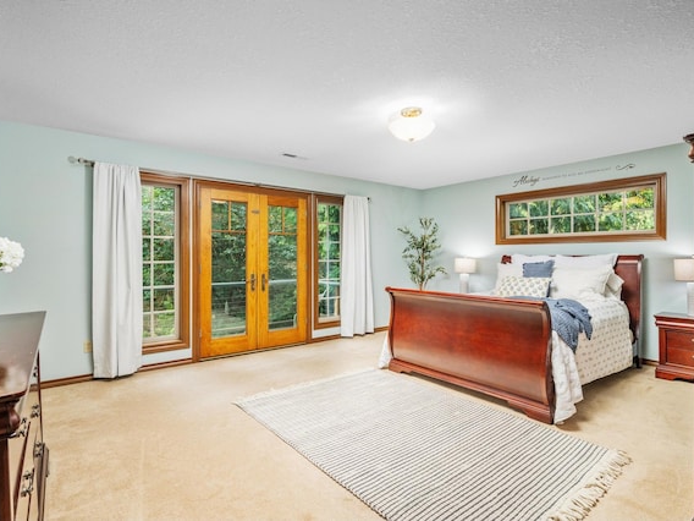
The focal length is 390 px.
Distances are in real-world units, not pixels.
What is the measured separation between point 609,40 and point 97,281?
4346 mm

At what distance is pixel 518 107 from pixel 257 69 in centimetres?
202

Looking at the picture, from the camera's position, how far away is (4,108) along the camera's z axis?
300 centimetres

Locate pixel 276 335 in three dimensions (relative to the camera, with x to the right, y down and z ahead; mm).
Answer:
(-924, 982, 5084)

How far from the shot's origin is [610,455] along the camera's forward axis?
2371 millimetres

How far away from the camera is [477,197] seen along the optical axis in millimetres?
6015

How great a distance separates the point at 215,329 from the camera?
14.9ft

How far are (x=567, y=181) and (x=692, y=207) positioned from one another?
1.27m

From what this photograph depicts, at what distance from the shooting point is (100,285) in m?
3.70

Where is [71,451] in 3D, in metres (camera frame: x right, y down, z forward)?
(-1.69, 1.17, 2.34)

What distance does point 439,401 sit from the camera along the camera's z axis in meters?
3.23

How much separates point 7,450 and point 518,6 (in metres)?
2.42

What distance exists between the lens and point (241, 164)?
4715 millimetres

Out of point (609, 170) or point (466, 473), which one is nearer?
point (466, 473)

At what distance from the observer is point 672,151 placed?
4254mm

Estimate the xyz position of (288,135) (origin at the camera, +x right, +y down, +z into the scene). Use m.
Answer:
(-0.56, -1.21, 3.76)

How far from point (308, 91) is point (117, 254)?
2492 millimetres

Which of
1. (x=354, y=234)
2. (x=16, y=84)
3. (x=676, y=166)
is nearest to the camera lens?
(x=16, y=84)

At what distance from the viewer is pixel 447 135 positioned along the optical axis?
3.81 meters

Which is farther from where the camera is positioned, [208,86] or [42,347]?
[42,347]

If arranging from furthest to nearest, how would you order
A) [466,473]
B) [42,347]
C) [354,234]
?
[354,234] → [42,347] → [466,473]

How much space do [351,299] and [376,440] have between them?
323 cm

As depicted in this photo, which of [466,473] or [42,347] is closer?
[466,473]
